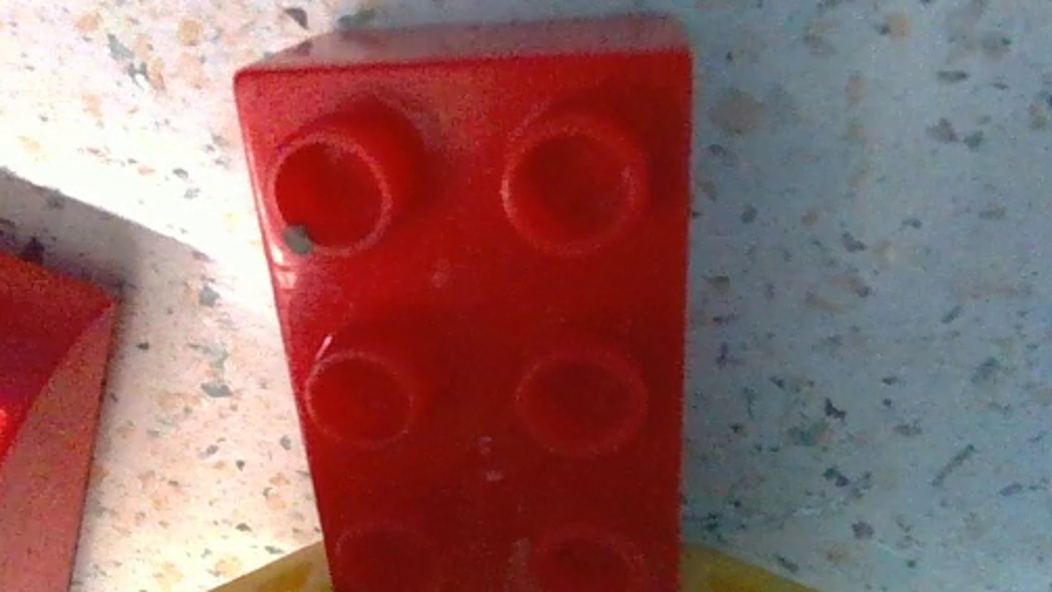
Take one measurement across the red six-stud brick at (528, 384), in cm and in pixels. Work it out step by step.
Actual size ≈ 2.9 cm
Endpoints: (296, 395), (683, 377)
Size in the image = √((683 − 296)² + (395 − 377)²) = 387 px
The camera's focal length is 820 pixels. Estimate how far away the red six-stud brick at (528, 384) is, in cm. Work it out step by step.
Distance = focal length × actual size ÷ size in the image = 820 × 2.9 ÷ 387 = 6.1 cm
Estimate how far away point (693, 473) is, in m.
0.088
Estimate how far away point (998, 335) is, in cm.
7.7
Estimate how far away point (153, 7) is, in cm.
7.5
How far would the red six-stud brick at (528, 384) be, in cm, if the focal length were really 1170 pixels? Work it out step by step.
Distance = focal length × actual size ÷ size in the image = 1170 × 2.9 ÷ 387 = 8.8 cm
